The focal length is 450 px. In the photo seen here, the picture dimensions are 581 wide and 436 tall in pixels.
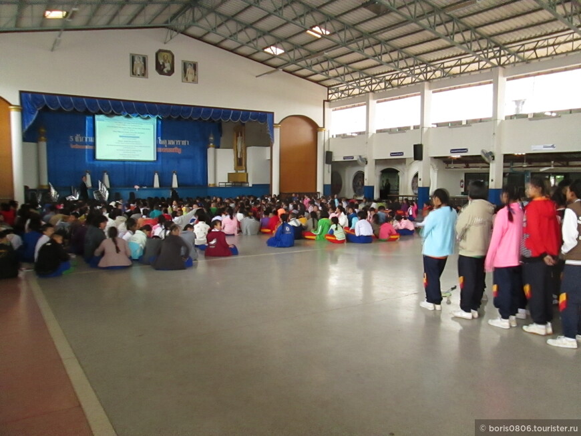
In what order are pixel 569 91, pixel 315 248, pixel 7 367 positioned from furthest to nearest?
1. pixel 569 91
2. pixel 315 248
3. pixel 7 367

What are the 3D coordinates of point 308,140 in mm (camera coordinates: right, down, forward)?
(916, -3863, 22391)

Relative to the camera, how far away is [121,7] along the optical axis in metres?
14.7

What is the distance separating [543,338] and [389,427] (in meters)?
2.23

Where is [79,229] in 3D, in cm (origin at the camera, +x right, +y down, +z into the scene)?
(-404, 22, 861)

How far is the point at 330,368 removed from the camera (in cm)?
343

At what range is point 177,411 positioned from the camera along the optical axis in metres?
2.81

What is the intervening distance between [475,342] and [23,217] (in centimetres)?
862

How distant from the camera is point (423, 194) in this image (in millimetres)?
18422

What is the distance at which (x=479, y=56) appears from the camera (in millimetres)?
14492

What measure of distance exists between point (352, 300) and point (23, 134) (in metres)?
15.5

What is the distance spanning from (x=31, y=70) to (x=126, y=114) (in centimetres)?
350

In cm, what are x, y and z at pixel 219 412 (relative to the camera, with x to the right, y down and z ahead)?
(-44, 121, 279)

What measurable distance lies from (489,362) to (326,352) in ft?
4.22

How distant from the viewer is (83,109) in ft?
54.2

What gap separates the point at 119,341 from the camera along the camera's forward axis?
13.2 ft

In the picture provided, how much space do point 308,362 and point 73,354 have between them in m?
1.97

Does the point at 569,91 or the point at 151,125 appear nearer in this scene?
the point at 569,91

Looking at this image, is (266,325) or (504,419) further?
(266,325)

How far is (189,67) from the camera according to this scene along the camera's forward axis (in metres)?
18.5

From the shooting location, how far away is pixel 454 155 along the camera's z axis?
17422mm

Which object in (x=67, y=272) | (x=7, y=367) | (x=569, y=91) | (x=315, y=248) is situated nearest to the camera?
(x=7, y=367)

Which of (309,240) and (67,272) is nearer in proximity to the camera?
(67,272)
